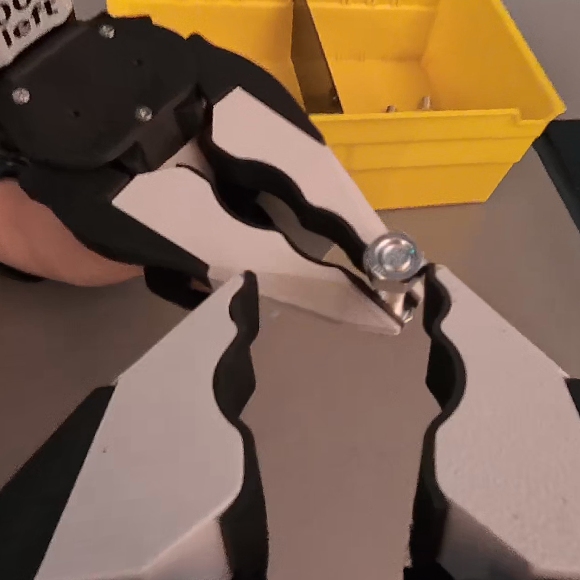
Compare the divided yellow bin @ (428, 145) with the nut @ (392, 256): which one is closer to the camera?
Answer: Pretty sure it's the nut.
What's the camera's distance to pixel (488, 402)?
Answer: It's about 8.4 centimeters away.
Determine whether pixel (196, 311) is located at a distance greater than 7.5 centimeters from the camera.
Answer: yes
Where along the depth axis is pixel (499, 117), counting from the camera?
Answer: Depth: 32.4 centimeters.
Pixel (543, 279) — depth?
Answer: Estimated at 37.7 centimeters.
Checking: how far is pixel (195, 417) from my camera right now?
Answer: It's about 8.7 centimeters away.
